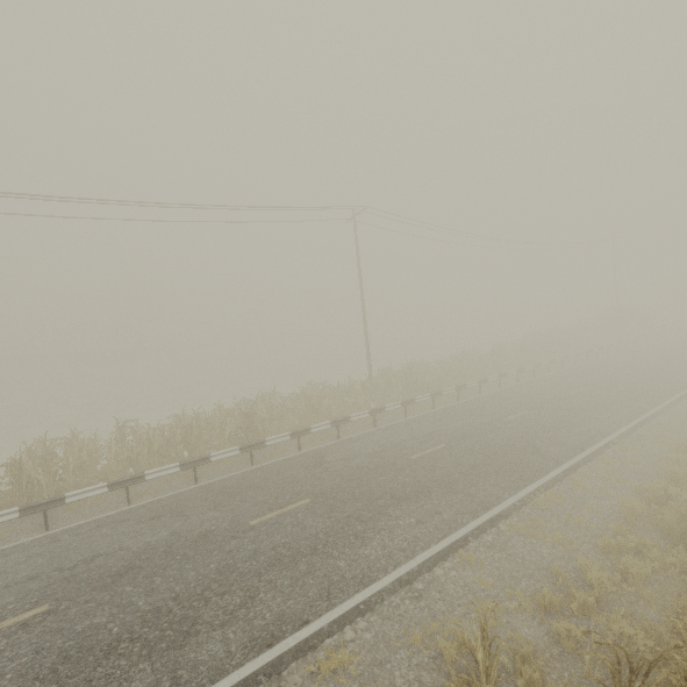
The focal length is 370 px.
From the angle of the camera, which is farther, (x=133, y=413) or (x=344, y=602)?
(x=133, y=413)

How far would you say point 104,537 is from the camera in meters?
9.68

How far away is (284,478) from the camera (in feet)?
40.3

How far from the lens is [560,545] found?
8467 mm

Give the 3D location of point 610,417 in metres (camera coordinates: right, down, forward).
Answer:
(11.39, 3.18, 15.89)

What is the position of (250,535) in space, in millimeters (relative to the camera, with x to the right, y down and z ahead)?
(-2277, 4695, 9238)

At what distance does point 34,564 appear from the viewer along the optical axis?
8786 millimetres

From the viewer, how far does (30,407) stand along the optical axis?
102ft

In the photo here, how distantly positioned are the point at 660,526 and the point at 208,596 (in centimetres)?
1005

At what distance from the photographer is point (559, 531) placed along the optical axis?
8.96 metres

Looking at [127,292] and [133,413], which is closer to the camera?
[133,413]

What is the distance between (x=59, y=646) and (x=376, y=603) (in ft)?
18.0

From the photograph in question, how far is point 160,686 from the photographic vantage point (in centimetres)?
574

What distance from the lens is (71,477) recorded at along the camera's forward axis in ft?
44.3

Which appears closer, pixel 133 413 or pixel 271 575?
pixel 271 575

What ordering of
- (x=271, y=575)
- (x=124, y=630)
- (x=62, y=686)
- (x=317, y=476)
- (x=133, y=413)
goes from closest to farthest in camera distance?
(x=62, y=686), (x=124, y=630), (x=271, y=575), (x=317, y=476), (x=133, y=413)

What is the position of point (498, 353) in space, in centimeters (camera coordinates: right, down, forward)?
(1163, 80, 2798)

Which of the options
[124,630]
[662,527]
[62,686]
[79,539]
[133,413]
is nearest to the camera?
[62,686]

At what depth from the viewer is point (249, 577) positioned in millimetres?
7837
